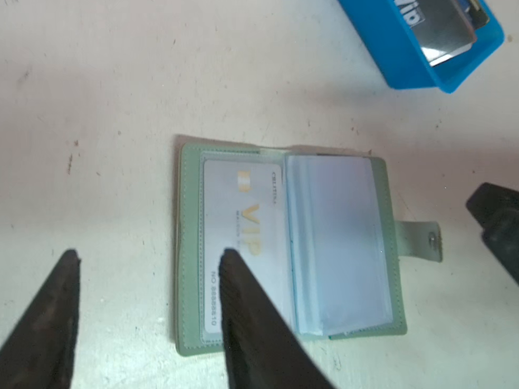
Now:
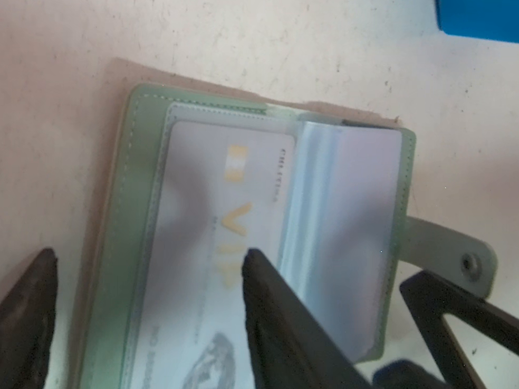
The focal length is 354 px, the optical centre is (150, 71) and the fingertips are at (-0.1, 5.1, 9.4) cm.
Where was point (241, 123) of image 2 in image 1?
[244, 159]
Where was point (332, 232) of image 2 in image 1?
[325, 224]
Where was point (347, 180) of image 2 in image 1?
[328, 190]
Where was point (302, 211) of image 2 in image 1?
[297, 209]
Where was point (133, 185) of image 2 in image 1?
[189, 198]
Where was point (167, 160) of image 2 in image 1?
[204, 182]
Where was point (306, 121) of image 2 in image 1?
[288, 155]
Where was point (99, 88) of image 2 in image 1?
[167, 149]
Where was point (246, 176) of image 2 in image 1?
[252, 188]
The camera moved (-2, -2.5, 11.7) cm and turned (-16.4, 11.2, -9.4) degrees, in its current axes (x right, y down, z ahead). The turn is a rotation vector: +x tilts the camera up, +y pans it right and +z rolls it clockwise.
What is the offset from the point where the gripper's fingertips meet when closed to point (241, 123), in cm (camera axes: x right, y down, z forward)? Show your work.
In image 1: (244, 159)
Lens distortion: small
Without the rotation = (244, 159) rotated by (16.4, -11.2, 9.4) degrees = (164, 63)
Disparity in x = 164 - 241 = -77 px
Pixels from centre = 164 - 150 = 14 px
Depth = (focal length × move right - pixels from centre × move ahead) / disparity = (354 × (-2) - 14 × 11.7) / (-77) = (-708 - 163.8) / (-77) = -871.8 / (-77) = 11.3 cm
Right of the camera ≈ 2.9 cm
Down from the camera ≈ 1.5 cm
Offset = (right, down, depth) - fingertips = (2.9, 1.5, 11.3) - (-0.1, 5.1, 9.4) = (3.0, -3.6, 1.9) cm
Between the fingers? no
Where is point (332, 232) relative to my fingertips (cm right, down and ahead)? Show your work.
In image 1: (325, 224)
Lens distortion: small
Without the rotation = (325, 224) rotated by (16.4, -11.2, 9.4) degrees = (220, 126)
Disparity in x = 220 - 332 = -112 px
Pixels from centre = 220 - 150 = 70 px
Depth = (focal length × move right - pixels from centre × move ahead) / disparity = (354 × (-2) - 70 × 11.7) / (-112) = (-708 - 819) / (-112) = -1527 / (-112) = 13.6 cm
Right of the camera ≈ 6.9 cm
Down from the camera ≈ 5.8 cm
Offset = (right, down, depth) - fingertips = (6.9, 5.8, 13.6) - (-0.1, 5.1, 9.4) = (7.0, 0.7, 4.2) cm
Between the fingers? no
